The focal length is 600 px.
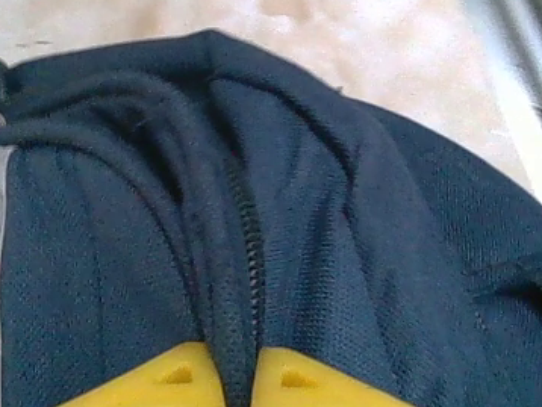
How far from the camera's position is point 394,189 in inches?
5.66

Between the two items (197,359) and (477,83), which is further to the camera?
(477,83)

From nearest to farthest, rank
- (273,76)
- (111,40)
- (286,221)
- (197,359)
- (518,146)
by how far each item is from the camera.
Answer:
(197,359), (286,221), (273,76), (518,146), (111,40)

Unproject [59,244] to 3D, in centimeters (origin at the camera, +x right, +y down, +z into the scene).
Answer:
(-5.0, 1.0, 14.0)

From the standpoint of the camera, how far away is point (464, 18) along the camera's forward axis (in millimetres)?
262

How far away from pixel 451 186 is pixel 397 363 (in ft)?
0.209

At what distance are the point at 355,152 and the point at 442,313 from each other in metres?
0.042

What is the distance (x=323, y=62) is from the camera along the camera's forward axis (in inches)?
10.83

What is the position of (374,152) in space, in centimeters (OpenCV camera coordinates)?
(2.5, -1.3, 14.8)

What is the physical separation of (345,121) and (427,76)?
0.406 feet

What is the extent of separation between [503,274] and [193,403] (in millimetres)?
106

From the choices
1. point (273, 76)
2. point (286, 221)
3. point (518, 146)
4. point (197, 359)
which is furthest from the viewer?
point (518, 146)

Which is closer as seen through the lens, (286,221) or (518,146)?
(286,221)

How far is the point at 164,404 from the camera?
7.3 cm

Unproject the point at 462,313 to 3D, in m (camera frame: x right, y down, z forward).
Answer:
(0.041, 0.024, 0.134)

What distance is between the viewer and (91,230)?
14.0 cm

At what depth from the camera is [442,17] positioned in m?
0.266

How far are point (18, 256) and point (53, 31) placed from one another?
9.09 inches

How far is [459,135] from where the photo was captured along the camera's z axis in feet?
0.815

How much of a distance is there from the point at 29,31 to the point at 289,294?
0.284 m

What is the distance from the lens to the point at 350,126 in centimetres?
15.1

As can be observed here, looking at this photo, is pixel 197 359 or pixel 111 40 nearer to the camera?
pixel 197 359

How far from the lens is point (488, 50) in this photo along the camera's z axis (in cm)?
25.5
